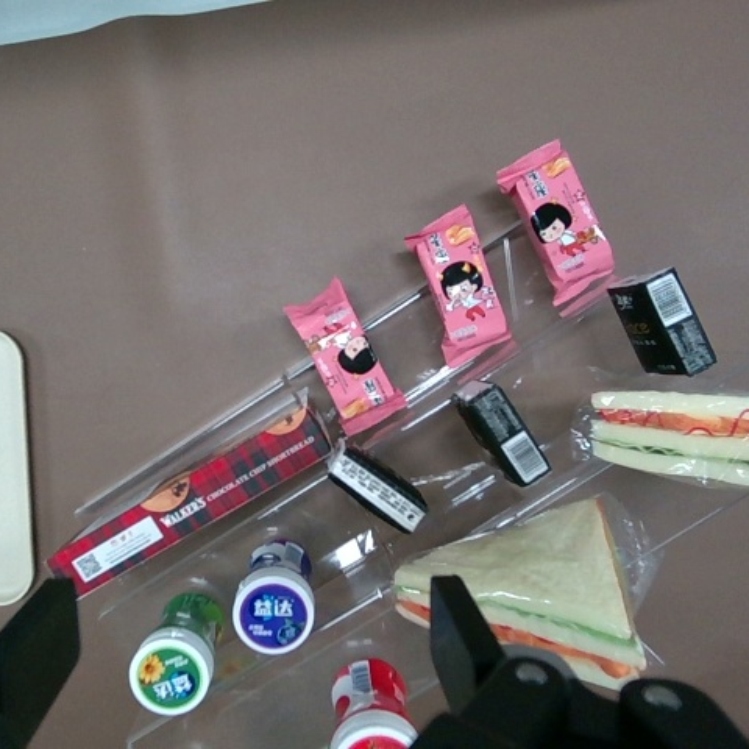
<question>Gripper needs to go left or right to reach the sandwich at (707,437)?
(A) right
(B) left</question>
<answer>(A)</answer>
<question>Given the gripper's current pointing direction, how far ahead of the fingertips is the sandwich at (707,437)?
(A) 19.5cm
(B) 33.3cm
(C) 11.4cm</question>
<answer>(A)</answer>
